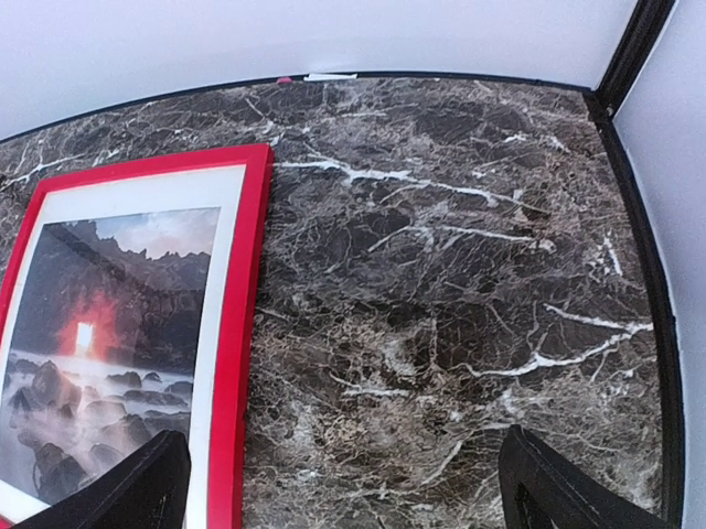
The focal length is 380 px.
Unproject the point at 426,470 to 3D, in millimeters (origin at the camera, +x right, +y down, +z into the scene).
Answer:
(60, 148, 242)

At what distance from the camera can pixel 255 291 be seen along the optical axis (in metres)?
0.306

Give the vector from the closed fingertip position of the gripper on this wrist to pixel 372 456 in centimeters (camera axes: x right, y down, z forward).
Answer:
(2.1, 8.7, 15.7)

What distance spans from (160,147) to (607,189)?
1.627 ft

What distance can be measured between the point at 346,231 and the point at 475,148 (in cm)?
15.8

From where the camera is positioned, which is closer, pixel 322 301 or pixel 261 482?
pixel 261 482

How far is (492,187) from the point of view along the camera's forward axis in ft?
1.080

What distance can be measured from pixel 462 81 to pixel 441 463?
394mm

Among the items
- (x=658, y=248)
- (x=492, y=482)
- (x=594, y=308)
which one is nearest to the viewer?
(x=492, y=482)

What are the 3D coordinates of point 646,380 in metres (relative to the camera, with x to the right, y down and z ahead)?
(0.262, 0.100, 0.242)

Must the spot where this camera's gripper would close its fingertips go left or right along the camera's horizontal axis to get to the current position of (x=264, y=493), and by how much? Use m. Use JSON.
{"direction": "left", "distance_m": 0.060}

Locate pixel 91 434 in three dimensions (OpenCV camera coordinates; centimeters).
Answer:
(-22.2, 14.9, 25.9)

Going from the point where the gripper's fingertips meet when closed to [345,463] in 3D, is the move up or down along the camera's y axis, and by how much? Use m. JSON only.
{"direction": "down", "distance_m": 0.093}

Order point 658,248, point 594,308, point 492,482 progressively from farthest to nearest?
point 658,248, point 594,308, point 492,482

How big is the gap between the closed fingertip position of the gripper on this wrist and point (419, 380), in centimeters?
18.8

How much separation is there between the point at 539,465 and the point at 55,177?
21.69 inches

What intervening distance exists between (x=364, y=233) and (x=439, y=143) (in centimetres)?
12.5

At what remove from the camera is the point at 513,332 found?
27.5cm

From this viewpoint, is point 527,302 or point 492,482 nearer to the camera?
point 492,482

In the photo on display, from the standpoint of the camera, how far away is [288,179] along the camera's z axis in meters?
0.353

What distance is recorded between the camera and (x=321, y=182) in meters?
0.348

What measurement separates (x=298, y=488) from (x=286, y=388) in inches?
3.09

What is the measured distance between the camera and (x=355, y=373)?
277mm

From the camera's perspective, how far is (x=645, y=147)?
13.65 inches

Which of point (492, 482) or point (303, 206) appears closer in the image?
point (492, 482)

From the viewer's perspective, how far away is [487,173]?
1.103ft

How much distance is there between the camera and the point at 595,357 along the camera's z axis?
0.845 feet
